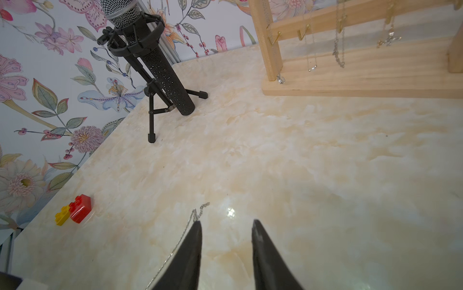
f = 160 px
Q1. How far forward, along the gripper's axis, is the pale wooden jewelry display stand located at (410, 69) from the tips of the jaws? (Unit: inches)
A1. about 5.5 in

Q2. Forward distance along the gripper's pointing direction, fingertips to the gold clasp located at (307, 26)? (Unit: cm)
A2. about 19.2 cm

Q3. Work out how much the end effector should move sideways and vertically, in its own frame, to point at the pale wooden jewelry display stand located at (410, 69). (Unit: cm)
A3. right 21.3 cm; up 7.1 cm

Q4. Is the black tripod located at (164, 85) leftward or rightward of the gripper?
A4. left

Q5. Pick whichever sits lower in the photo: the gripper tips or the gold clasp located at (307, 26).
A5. the gripper tips

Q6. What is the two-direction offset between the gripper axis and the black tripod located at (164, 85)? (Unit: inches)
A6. left 5.0 in; up 1.3 in

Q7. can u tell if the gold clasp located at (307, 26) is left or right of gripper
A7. right

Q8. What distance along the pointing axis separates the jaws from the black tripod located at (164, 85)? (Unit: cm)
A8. about 27.7 cm

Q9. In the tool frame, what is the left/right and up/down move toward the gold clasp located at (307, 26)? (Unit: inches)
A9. right 4.2 in; up 4.6 in

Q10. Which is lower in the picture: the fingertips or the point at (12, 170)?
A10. the fingertips

